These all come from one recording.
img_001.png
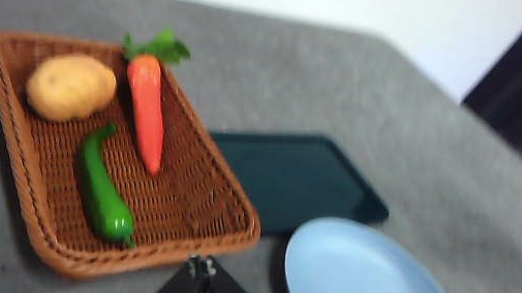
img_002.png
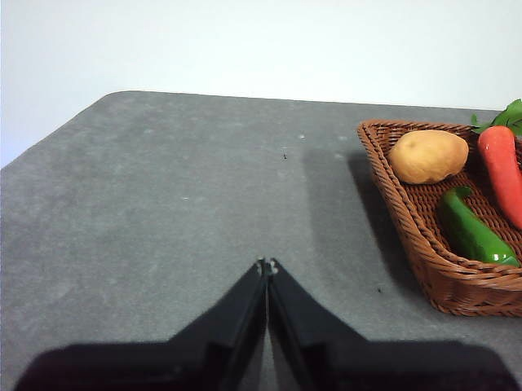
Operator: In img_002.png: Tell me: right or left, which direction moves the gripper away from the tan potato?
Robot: Left
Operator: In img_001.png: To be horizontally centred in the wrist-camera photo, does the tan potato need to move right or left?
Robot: Right
